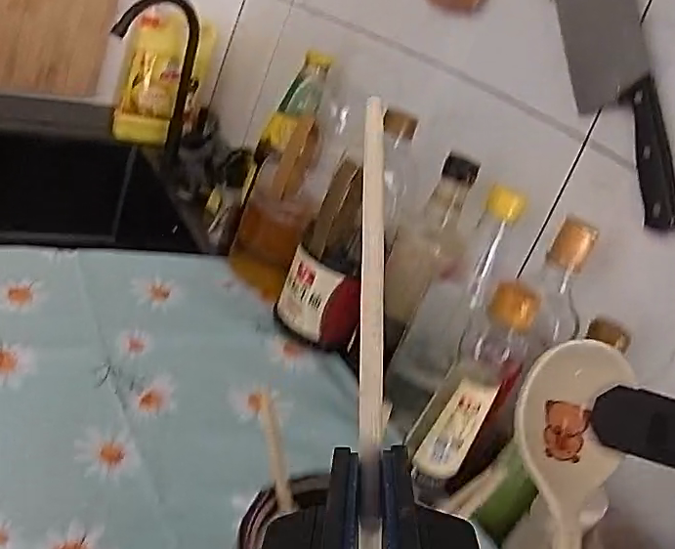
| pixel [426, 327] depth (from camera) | 0.541 meters. |
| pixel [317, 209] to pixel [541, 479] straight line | 0.523 meters. |
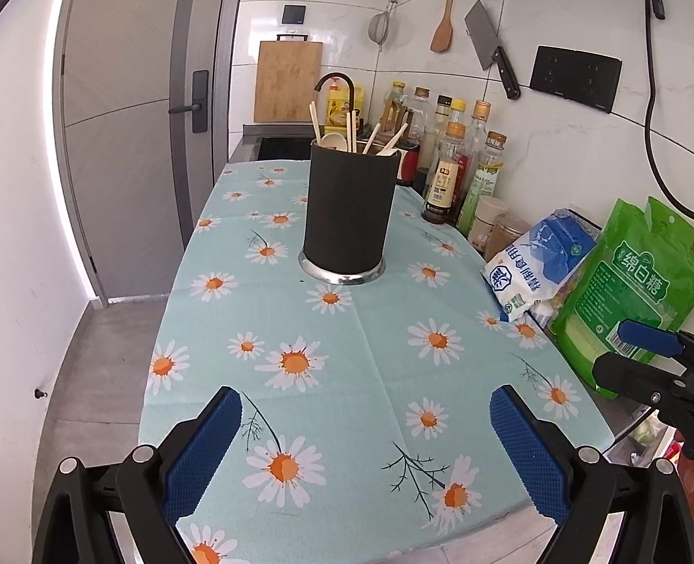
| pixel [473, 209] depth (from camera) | 0.522 meters. |
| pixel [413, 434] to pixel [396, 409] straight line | 0.029 meters. |
